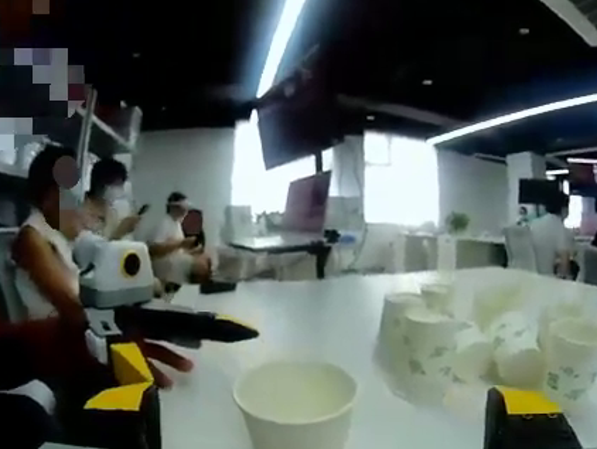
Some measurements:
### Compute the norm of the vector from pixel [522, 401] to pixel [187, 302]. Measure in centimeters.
65.8 centimeters

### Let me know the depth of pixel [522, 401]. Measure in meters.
0.065 meters

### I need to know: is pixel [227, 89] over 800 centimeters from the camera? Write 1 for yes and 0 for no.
0

